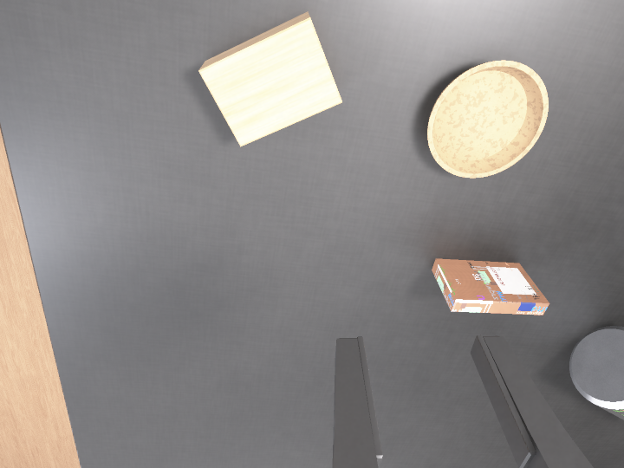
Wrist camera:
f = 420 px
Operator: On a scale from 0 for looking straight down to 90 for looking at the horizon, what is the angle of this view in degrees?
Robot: approximately 34°
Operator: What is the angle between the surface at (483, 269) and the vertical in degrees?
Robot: approximately 0°
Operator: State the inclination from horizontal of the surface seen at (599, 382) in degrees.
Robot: approximately 90°
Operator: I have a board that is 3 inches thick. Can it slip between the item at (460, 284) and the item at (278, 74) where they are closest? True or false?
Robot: true
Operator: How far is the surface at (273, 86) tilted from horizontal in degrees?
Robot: approximately 0°
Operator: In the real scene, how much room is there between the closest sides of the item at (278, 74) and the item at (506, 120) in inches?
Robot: approximately 2 inches
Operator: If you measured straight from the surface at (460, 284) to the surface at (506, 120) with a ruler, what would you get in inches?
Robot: approximately 4 inches
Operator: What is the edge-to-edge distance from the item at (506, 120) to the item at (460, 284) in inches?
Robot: approximately 3 inches
